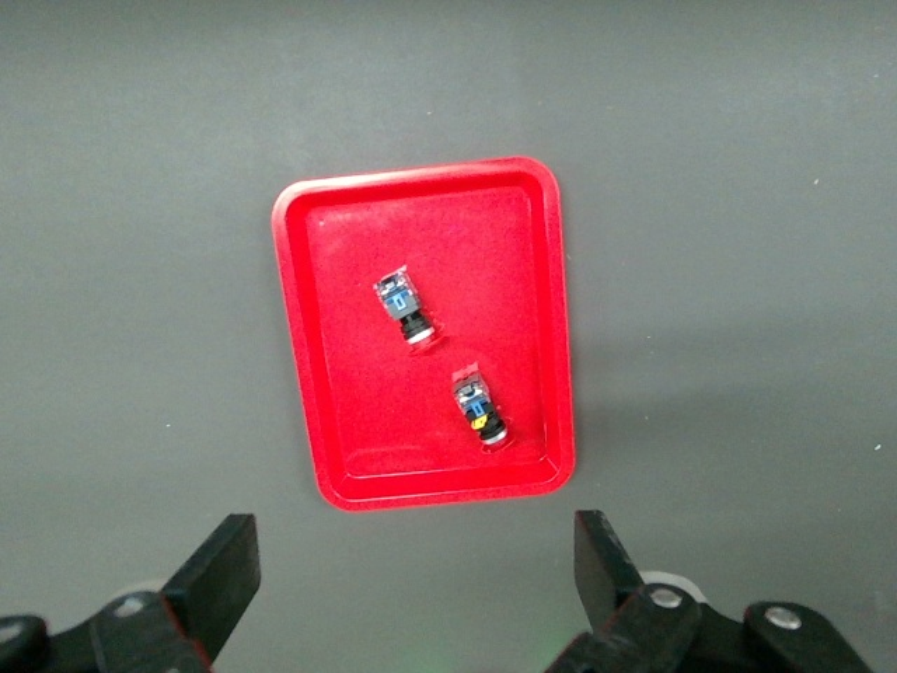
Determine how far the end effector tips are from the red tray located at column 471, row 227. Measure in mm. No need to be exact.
398
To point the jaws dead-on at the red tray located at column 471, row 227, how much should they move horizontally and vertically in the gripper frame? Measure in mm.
28 to the right, then 140 up
